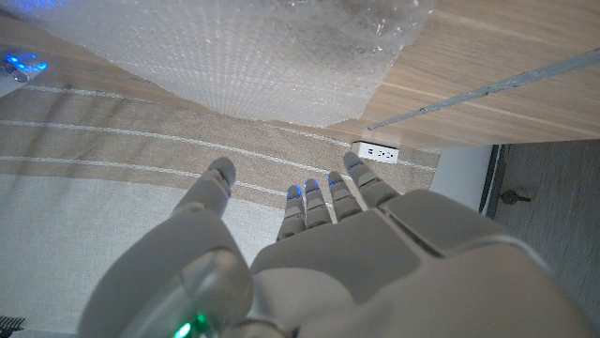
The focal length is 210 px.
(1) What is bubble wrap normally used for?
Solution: Protecting fragile items during packing
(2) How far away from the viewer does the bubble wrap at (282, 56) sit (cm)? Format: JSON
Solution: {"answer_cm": 21.3}
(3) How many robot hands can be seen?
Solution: One
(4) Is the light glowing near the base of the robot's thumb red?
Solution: No, the light near the base of the thumb is green.
